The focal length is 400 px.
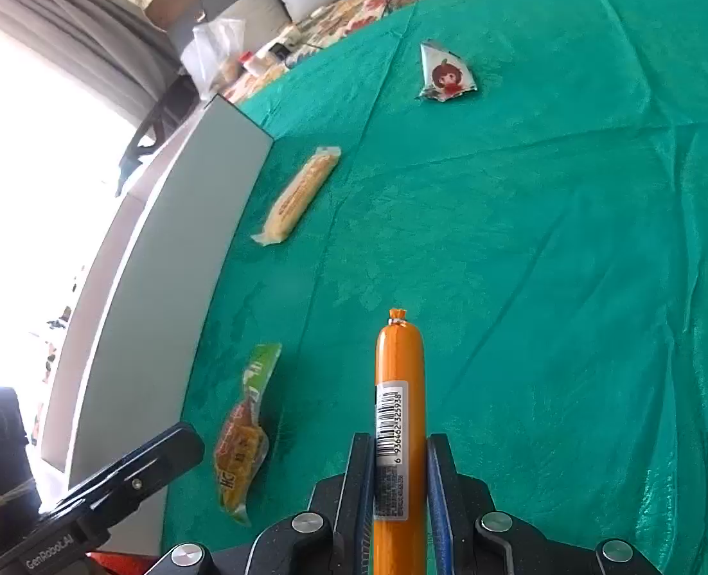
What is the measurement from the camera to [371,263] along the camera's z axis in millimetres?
250

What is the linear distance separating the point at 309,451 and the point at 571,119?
0.832 ft

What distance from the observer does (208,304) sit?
374 mm

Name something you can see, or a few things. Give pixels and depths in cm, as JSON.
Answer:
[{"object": "long yellow packet", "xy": [297, 195], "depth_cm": 32.6}, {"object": "triangle packet", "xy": [446, 76], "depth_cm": 26.7}, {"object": "orange sausage", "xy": [399, 458], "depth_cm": 9.9}, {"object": "green cloth", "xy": [656, 303], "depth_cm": 13.0}]

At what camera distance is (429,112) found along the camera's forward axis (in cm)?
29.1

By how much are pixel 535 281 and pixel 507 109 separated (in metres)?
0.138

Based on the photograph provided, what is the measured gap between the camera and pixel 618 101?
7.22 inches

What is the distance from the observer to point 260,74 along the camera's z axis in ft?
3.429

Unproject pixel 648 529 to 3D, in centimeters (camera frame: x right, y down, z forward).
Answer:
(10.6, 8.4, 9.3)

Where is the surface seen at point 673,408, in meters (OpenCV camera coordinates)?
(0.120, 0.042, 0.108)

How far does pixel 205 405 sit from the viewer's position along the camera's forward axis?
1.003 feet

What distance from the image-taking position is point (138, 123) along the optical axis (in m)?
1.629

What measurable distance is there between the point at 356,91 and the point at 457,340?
1.046 ft

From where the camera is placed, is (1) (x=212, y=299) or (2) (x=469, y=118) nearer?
(2) (x=469, y=118)

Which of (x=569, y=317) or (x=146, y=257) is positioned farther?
(x=146, y=257)

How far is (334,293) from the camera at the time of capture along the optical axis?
0.260 m

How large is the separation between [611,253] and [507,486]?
114 mm

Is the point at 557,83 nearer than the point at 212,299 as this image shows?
Yes
